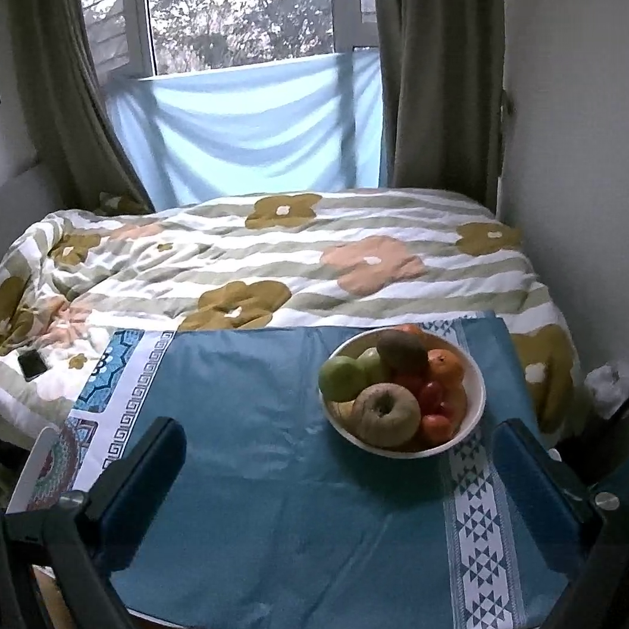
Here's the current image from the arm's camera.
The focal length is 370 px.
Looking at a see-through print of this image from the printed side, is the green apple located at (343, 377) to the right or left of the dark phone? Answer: Right.
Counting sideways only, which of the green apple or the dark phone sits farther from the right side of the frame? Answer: The dark phone.
